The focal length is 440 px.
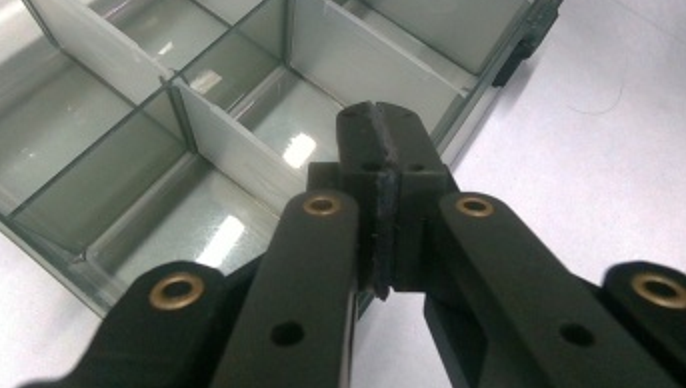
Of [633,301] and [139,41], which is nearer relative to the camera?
[633,301]

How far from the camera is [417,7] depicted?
0.17m

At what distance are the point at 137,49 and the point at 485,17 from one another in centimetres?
11.5

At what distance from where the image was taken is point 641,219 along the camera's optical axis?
164 millimetres

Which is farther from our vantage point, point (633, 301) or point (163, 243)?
point (163, 243)

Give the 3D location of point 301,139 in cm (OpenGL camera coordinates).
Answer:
(-1.5, 2.0, -15.5)

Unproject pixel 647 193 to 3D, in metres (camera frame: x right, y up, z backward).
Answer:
(0.119, 0.000, -0.169)

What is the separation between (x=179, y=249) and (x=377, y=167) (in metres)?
0.08

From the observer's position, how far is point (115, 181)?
117 mm

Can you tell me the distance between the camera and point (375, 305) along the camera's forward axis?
0.452ft

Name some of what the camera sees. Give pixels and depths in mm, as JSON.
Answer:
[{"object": "dividers", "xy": [81, 35], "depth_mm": 128}]

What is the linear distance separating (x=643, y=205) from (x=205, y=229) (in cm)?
16.2

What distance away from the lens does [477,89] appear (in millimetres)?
118

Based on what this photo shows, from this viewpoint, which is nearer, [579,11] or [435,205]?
[435,205]

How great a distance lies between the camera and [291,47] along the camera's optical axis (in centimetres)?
15.3

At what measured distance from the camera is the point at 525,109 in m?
0.18

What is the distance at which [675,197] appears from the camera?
6.70 inches

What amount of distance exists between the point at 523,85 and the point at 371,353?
125 millimetres
